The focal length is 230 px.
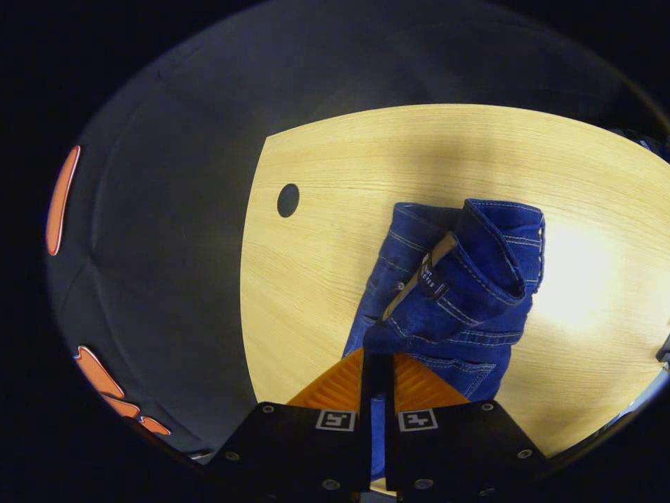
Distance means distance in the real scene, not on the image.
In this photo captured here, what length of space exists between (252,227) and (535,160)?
42.3 centimetres

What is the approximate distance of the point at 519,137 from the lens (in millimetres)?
127

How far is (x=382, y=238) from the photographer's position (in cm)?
22.6

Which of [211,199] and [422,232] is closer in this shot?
[422,232]

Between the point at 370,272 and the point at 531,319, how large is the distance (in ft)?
0.562

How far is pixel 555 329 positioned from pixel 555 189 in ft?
0.459

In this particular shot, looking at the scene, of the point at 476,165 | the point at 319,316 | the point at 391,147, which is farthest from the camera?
the point at 319,316

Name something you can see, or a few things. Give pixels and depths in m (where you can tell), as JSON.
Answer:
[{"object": "wooden table", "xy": [343, 161], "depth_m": 0.262}, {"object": "jeans", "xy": [462, 293]}]

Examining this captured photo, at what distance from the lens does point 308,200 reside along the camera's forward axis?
0.300 meters

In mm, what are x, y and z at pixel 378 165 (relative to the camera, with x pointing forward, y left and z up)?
(229, -45, 108)

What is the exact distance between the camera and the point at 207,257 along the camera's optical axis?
1.034ft

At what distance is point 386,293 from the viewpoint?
212 mm

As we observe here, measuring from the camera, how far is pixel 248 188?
34.9 cm

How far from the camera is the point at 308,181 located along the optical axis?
301 millimetres

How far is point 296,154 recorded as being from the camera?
32.2 centimetres

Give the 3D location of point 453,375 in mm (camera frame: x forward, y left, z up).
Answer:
(131, -88, -111)

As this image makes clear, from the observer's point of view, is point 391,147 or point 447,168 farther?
point 391,147

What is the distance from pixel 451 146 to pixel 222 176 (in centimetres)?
30.9
